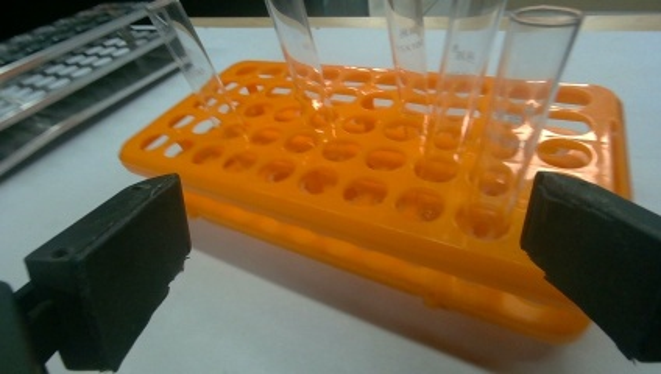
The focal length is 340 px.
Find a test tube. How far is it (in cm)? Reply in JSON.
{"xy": [315, 81], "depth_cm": 16.4}
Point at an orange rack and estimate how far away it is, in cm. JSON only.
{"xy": [326, 190], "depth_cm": 14.3}
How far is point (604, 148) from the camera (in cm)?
13.3
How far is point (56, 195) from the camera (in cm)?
25.7
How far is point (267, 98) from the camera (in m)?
0.211
